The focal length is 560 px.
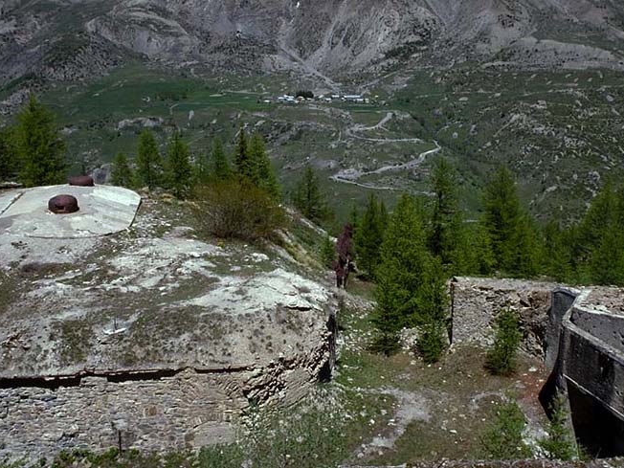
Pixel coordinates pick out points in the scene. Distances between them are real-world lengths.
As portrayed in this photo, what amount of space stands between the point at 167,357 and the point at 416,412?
7929 millimetres

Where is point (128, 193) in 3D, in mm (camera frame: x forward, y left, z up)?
(32686, 10572, 2319)

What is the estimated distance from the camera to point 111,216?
91.2 feet

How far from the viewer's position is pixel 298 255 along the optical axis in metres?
33.8

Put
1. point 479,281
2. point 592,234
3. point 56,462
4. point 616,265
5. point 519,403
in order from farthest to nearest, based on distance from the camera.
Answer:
point 592,234
point 616,265
point 479,281
point 519,403
point 56,462

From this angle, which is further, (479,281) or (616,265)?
(616,265)

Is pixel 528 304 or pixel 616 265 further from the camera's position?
pixel 616 265

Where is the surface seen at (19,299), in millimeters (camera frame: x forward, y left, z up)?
(19776, 10188, -2269)

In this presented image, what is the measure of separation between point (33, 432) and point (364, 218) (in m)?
32.4

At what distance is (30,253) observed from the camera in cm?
2327

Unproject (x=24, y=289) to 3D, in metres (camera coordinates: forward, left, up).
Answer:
(20.53, 10.40, -2.01)

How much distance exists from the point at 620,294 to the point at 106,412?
52.3ft

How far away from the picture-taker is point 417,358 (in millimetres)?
22090

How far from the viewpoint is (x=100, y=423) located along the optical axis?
15.8 m

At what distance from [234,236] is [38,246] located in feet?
29.1

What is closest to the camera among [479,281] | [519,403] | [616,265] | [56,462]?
[56,462]

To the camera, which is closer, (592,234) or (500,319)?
(500,319)

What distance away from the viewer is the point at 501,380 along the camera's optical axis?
1966 cm

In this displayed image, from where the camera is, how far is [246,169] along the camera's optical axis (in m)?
45.0

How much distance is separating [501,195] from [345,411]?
24.3 m

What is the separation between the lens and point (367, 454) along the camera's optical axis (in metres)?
15.8

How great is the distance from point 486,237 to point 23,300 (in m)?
25.8

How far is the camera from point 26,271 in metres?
22.0
